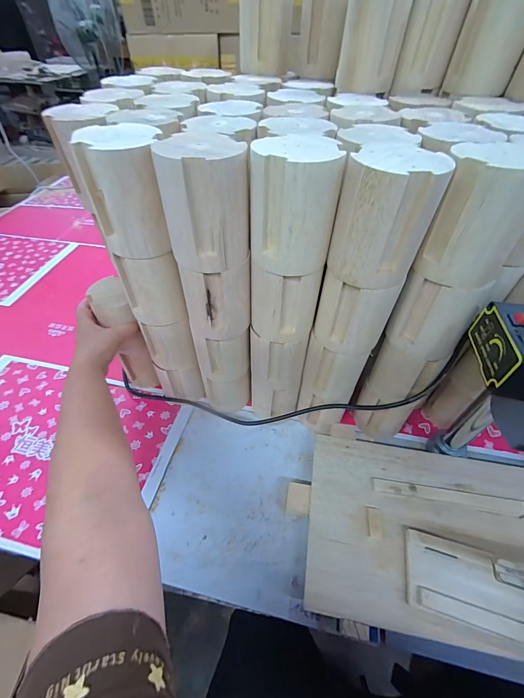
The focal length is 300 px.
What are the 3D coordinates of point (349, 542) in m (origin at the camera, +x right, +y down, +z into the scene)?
(0.109, 0.238, 0.368)

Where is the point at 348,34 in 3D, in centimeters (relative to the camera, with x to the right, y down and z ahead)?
(11.4, -41.4, 39.2)

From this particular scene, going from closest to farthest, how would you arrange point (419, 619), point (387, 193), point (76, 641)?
point (76, 641) < point (387, 193) < point (419, 619)

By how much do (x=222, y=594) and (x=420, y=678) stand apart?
35.9 cm

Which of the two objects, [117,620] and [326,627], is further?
[326,627]

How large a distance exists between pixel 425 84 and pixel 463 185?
311 millimetres

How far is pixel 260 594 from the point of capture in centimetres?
36.0

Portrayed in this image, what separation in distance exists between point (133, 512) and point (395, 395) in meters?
0.34

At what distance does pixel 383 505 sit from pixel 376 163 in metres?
0.39

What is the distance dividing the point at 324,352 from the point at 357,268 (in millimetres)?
127

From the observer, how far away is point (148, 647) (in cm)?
17.3

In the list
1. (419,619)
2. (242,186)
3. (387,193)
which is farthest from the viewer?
(419,619)

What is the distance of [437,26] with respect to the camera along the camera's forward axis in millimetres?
379

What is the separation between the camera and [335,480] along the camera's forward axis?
1.375 ft

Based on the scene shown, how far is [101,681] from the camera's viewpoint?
0.15 m

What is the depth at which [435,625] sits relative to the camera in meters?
0.32

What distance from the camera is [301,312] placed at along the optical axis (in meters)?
0.34

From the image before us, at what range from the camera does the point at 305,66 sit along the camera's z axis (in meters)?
0.47

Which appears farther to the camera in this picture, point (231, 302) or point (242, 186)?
point (231, 302)

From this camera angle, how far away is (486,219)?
9.34 inches

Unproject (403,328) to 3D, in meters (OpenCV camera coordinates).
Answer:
(0.164, -0.024, 0.346)

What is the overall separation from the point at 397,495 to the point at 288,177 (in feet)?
1.33

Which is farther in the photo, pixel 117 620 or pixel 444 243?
pixel 444 243
